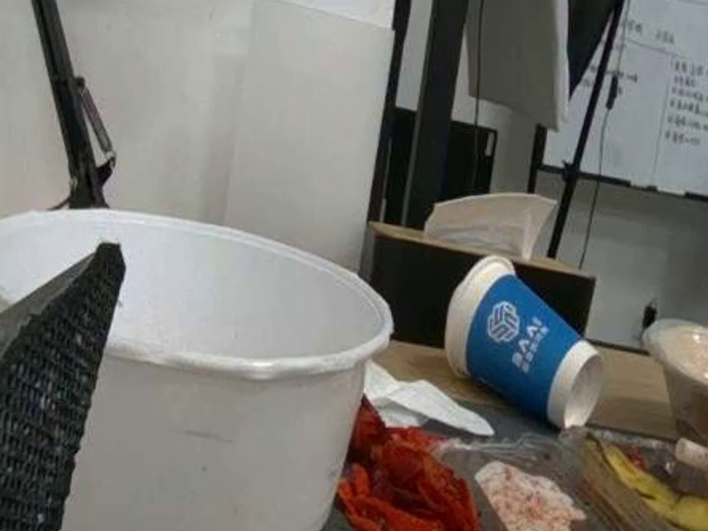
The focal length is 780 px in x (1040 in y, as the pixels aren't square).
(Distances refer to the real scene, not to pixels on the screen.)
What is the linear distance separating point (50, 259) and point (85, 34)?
42.1 centimetres

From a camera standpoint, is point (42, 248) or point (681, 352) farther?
point (681, 352)

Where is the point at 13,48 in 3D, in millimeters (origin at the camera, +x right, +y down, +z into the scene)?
(-347, -166, 781)

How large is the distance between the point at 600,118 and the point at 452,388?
2160 millimetres

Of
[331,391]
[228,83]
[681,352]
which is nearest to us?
[331,391]

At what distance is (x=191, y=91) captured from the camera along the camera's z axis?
31.49 inches

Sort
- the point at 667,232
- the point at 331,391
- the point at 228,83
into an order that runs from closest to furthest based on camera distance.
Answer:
the point at 331,391, the point at 228,83, the point at 667,232

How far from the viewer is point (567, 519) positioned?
43.8 cm

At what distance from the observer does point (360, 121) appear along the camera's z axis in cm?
77.4

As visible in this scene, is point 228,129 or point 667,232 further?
point 667,232

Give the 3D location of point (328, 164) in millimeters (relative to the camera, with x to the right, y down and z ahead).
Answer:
(-26, -78, 789)

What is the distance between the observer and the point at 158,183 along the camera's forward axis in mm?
823

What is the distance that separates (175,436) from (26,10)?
57.0 cm

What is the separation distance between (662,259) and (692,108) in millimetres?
541

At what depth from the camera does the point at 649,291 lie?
3021 millimetres

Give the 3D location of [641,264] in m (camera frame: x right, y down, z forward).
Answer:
(1.126, -0.003, 2.996)

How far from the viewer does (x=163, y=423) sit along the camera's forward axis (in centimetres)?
32.4

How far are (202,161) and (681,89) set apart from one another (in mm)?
2229

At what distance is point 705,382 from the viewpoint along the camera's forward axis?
21.39 inches

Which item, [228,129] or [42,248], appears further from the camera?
[228,129]

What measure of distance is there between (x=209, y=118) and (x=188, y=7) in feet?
0.289

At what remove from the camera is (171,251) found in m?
0.501

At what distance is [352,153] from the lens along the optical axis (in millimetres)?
785
